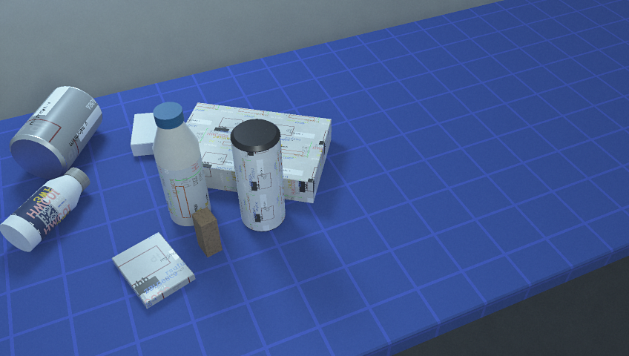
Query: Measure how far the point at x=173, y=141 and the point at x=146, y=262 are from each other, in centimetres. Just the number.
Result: 14
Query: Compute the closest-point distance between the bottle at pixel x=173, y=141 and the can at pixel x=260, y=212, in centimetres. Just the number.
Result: 4
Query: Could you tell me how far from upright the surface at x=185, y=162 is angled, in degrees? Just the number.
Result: 0
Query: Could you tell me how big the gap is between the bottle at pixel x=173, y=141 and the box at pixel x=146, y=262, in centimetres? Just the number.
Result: 3
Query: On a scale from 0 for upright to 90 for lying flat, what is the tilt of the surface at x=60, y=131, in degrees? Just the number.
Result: 45
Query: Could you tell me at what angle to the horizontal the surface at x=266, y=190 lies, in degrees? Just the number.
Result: 90
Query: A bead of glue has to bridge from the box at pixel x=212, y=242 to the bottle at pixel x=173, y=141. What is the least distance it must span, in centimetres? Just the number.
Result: 3
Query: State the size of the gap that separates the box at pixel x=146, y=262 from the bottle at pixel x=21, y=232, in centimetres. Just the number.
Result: 9
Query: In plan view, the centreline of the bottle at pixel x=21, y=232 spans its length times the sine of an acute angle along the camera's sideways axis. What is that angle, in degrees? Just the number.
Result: 24
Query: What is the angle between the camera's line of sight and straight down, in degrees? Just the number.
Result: 46
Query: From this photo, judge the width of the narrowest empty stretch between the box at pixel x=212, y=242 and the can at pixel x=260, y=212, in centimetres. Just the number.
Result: 4
